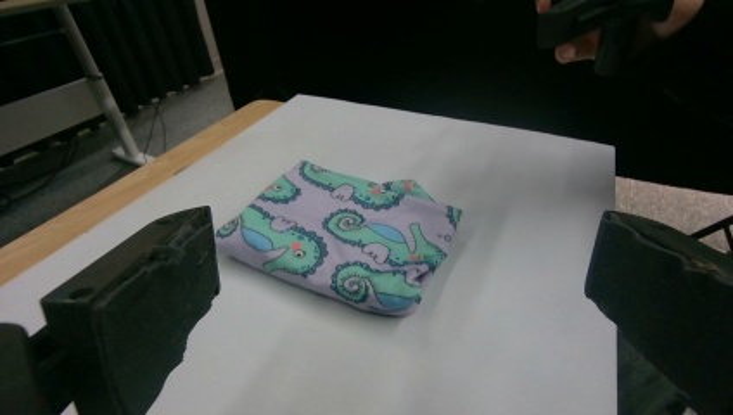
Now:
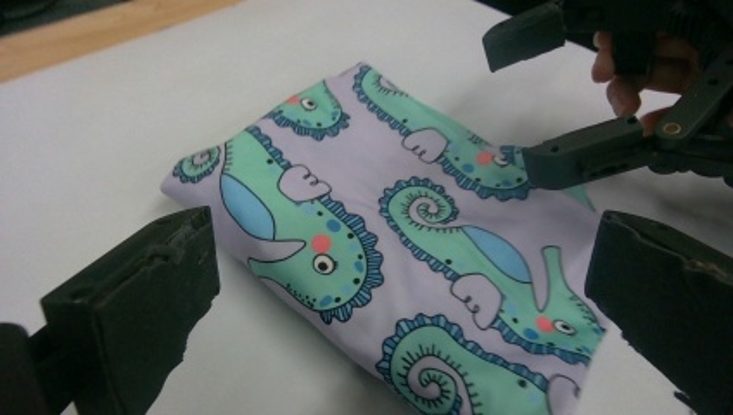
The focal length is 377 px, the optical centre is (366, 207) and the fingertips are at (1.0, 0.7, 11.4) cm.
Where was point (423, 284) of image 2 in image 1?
[347, 251]
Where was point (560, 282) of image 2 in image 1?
[421, 238]
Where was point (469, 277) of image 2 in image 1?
[371, 244]
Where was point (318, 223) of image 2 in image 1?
[293, 238]
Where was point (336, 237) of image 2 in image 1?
[303, 242]
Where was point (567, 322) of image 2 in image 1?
[426, 254]
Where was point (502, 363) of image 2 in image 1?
[387, 272]
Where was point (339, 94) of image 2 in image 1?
[293, 179]
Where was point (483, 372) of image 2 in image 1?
[377, 276]
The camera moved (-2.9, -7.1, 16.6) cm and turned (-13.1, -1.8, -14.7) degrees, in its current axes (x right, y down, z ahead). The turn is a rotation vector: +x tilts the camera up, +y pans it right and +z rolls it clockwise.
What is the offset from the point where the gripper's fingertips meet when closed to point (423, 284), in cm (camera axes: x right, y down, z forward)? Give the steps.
In image 1: (347, 251)
Lens distortion: small
Without the rotation = (347, 251) rotated by (13.1, 1.8, 14.7) degrees = (359, 161)
Disparity in y = 161 - 284 = -123 px
Pixels from centre = 161 - 207 = -46 px
Depth = (focal length × move down - pixels from centre × move ahead) / disparity = (377 × (-7.1) - (-46) × 16.6) / (-123) = (-2676.7 - (-763.6)) / (-123) = -1913.1 / (-123) = 15.6 cm
Right of the camera = (x - centre x) × depth / focal length = (423 - 366) × 15.6 / 377 = 2.4 cm
Down from the camera = (y - centre y) × depth / focal length = (284 - 207) × 15.6 / 377 = 3.2 cm
Offset = (right, down, depth) - fingertips = (2.4, 3.2, 15.6) - (1.0, 0.7, 11.4) = (1.4, 2.5, 4.2) cm
Would closing now pinch that exact spot? no
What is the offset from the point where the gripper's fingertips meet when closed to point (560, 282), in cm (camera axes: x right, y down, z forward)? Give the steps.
In image 1: (421, 238)
Lens distortion: small
Without the rotation = (421, 238) rotated by (13.1, 1.8, 14.7) degrees = (435, 167)
Disparity in x = 435 - 560 = -125 px
Pixels from centre = 435 - 366 = 69 px
Depth = (focal length × move right - pixels from centre × move ahead) / disparity = (377 × (-2.9) - 69 × 16.6) / (-125) = (-1093.3 - 1145.4) / (-125) = -2238.7 / (-125) = 17.9 cm
Right of the camera = (x - centre x) × depth / focal length = (560 - 366) × 17.9 / 377 = 9.2 cm
Down from the camera = (y - centre y) × depth / focal length = (282 - 207) × 17.9 / 377 = 3.6 cm
Offset = (right, down, depth) - fingertips = (9.2, 3.6, 17.9) - (1.0, 0.7, 11.4) = (8.2, 2.9, 6.5) cm
Would closing now pinch that exact spot? no
